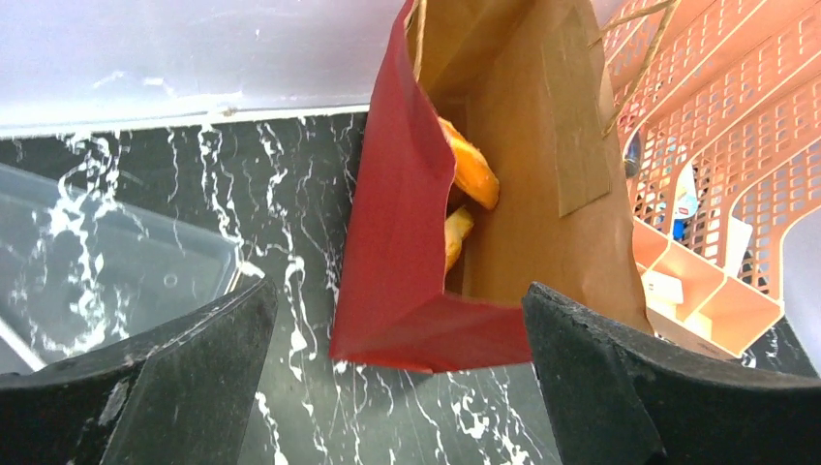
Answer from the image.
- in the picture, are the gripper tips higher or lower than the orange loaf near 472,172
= Lower
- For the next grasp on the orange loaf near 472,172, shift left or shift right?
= right
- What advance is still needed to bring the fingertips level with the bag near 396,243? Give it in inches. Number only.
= 2.9
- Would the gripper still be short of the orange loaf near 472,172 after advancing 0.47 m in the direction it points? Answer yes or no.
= No
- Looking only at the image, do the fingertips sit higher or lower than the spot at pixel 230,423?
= Higher
